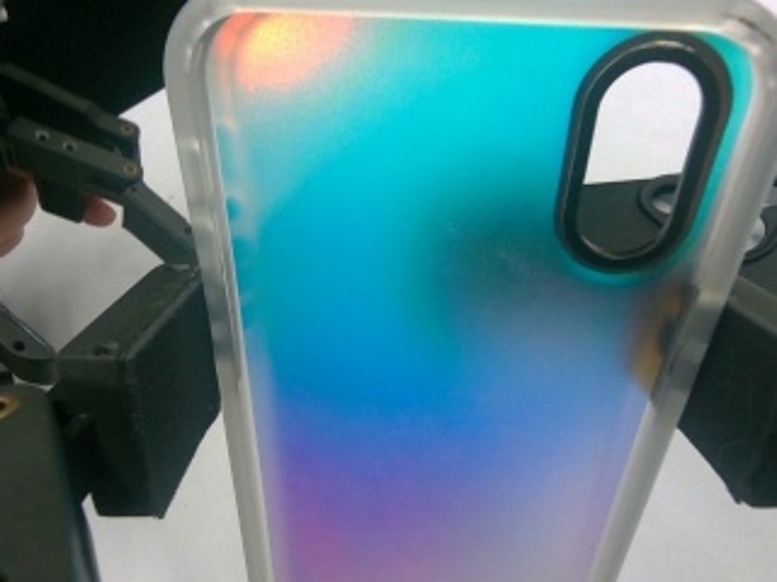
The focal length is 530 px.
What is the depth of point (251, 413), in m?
0.09
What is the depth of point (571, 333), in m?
0.08
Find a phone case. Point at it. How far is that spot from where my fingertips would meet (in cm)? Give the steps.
Where the fingertips would meet: at (434, 321), depth ≈ 11.2 cm
Phone case: at (460, 350), depth ≈ 8.5 cm
Forward = object depth - fingertip depth = 8.5 - 11.2 = -2.7 cm
Right of the fingertips ≈ 0.2 cm
Down from the fingertips ≈ 0.3 cm
Straight-line distance = √(forward² + right² + down²) = √((-2.7)² + 0.2² + 0.3²) = 2.7 cm
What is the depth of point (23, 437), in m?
0.06
